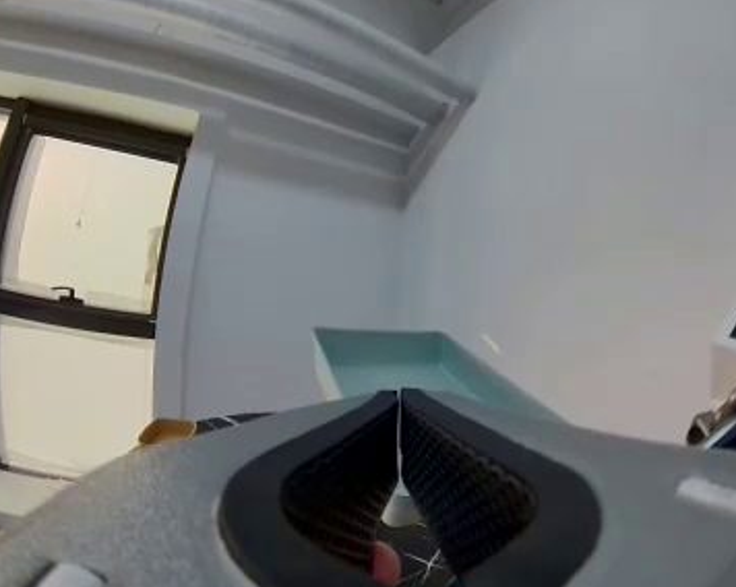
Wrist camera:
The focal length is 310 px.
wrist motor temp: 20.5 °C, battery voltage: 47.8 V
Operator: Which is at a greater distance from the camera, the spot seen at x=410, y=362 or the spot at pixel x=174, y=162? Answer in JSON.
Robot: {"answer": "spot at pixel x=174, y=162"}
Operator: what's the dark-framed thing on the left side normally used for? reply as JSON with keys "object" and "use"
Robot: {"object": "window", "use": "letting in light and air"}
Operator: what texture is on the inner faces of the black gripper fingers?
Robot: a grid of small bumps or holes
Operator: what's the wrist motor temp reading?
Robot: 20.5 °C
Operator: distance camera the spot at pixel x=617, y=424
(in centimeters) Answer in JSON.
Robot: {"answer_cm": 63.4}
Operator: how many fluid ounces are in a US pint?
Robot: There are 16 US fluid ounces in a US pint.
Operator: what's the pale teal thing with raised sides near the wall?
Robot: It's a shallow open tray or bin.
Operator: From this vantage point, how far off is the spot at pixel x=449, y=42, in centimeters? Answer in JSON.
Robot: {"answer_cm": 132.6}
